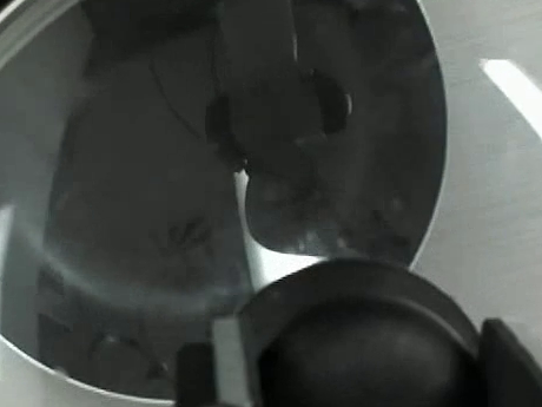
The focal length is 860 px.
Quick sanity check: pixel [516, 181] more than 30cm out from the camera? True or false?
True.

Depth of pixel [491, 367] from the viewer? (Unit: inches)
6.5in.

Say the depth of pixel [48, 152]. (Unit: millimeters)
218mm.

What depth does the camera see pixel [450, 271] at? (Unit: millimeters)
509mm.

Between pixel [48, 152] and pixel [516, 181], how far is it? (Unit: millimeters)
344mm.

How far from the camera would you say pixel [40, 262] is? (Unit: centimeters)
21.9cm.

